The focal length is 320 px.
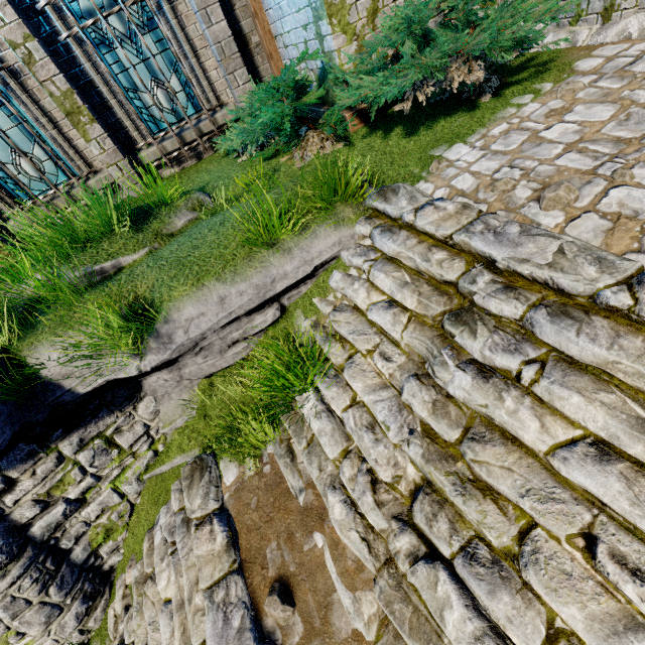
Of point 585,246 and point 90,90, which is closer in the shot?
point 585,246

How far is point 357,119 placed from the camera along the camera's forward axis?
5.21 m

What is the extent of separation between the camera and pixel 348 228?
4246 mm

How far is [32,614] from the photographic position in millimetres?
4633

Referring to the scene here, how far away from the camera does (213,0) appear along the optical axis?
5.73 meters

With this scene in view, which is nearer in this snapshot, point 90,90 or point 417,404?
point 417,404

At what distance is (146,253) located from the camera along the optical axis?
4699mm

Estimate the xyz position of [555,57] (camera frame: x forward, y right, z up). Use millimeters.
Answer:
(4281, 3097, 3512)

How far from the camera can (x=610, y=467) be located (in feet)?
6.69

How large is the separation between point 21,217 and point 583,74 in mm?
7485

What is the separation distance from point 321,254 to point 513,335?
242 cm

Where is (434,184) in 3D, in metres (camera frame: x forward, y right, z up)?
(3.85, 1.34, 1.64)

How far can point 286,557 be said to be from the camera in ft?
11.3

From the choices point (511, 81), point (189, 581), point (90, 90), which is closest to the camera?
point (189, 581)

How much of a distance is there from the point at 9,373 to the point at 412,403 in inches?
181

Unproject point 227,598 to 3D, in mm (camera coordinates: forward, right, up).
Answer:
(3412, -1008, -2916)

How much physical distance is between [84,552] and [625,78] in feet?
31.2

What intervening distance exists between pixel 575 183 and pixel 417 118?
283 centimetres

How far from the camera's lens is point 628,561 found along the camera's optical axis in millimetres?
1878

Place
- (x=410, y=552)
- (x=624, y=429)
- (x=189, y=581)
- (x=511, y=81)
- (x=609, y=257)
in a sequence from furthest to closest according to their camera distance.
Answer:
(x=511, y=81) → (x=189, y=581) → (x=410, y=552) → (x=609, y=257) → (x=624, y=429)

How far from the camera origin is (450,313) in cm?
301

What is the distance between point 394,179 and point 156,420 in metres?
5.22

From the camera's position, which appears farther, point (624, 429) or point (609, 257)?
point (609, 257)
